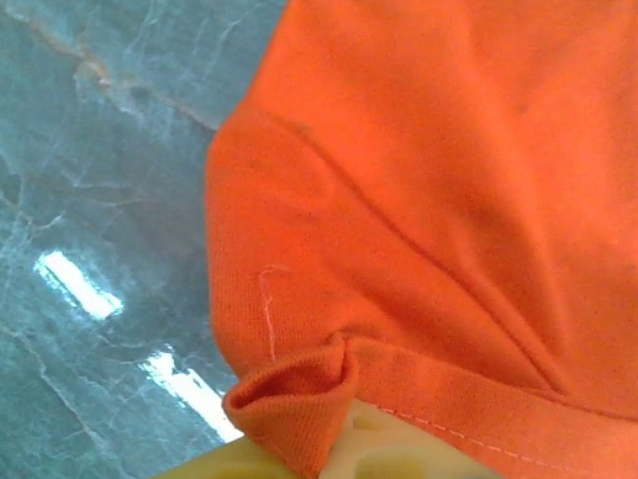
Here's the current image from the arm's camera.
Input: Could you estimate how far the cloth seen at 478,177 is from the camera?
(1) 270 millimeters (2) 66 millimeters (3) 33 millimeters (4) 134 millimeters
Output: (4) 134 millimeters
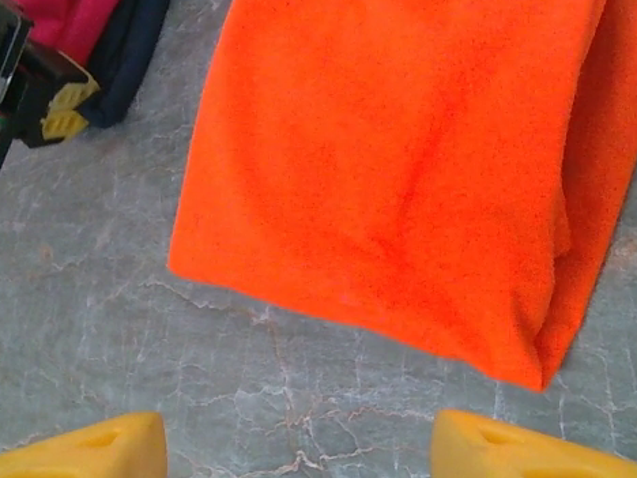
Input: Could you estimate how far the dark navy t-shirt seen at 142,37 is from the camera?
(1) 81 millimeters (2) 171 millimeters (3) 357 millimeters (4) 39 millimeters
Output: (3) 357 millimeters
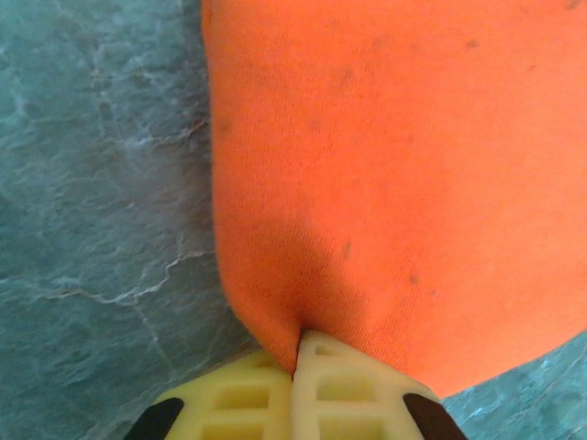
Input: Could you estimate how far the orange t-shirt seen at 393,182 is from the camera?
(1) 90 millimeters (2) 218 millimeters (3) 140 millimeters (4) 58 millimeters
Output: (1) 90 millimeters
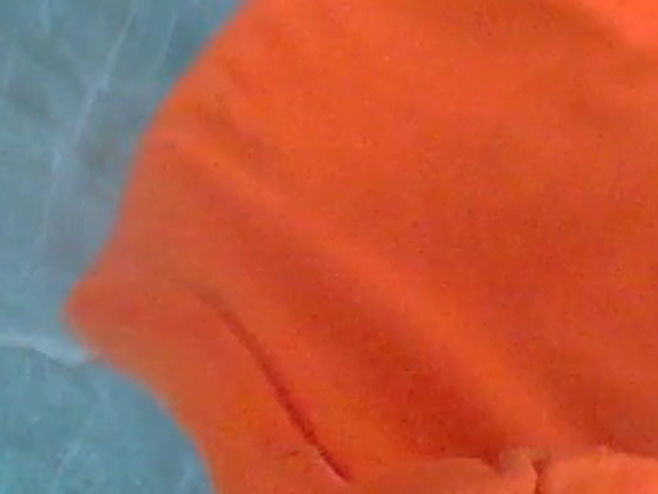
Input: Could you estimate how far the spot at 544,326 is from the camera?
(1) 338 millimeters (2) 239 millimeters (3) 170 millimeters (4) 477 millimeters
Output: (3) 170 millimeters
